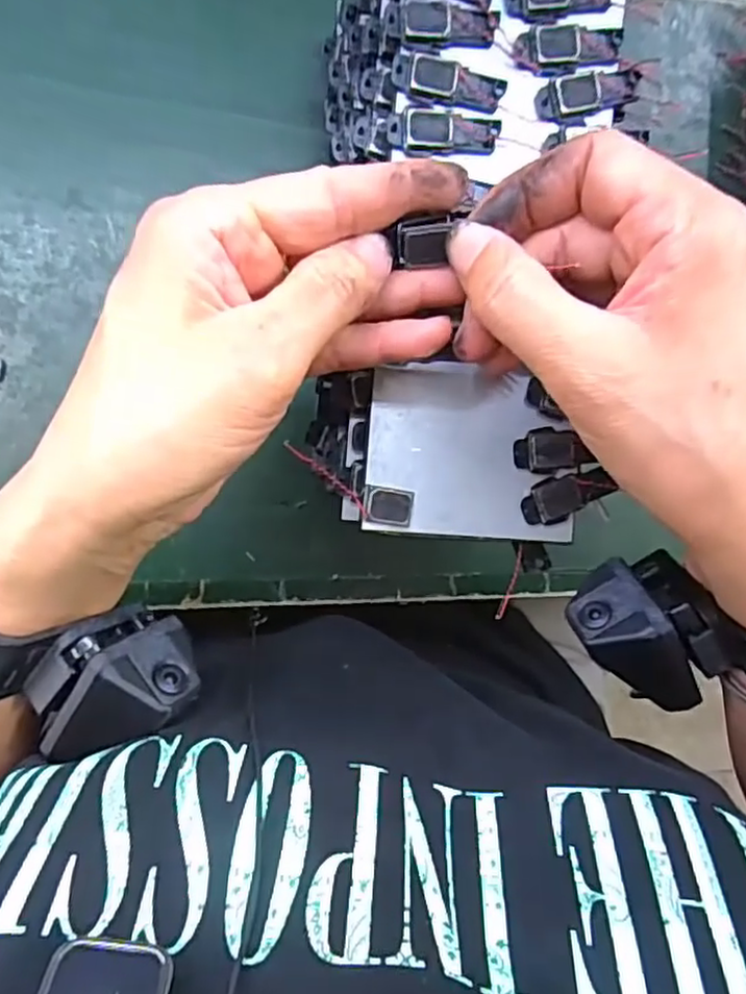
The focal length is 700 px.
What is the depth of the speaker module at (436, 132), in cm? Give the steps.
Edge pixels: (387, 130), (498, 135)
Physical size ≈ 3.9 cm
Apparent size = sqrt((498 - 387)^2 + (135 - 130)^2) = 111 px
Depth = focal length * physical size / apparent size = 700 * 3.9 / 111 = 24.6 cm
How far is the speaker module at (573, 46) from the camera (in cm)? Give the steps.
Edge pixels: (511, 49), (618, 49)
Physical size ≈ 3.8 cm
Apparent size = 618 - 511 = 107 px
Depth = focal length * physical size / apparent size = 700 * 3.8 / 107 = 24.9 cm
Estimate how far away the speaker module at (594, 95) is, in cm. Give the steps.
Edge pixels: (534, 104), (640, 79)
Physical size ≈ 3.9 cm
Apparent size = sqrt((640 - 534)^2 + (104 - 79)^2) = 109 px
Depth = focal length * physical size / apparent size = 700 * 3.9 / 109 = 25.0 cm
